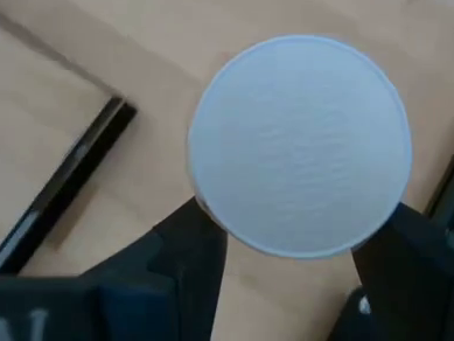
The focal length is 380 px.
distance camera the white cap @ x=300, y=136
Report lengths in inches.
3.0 inches

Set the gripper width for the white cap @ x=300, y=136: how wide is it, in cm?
4.4 centimetres

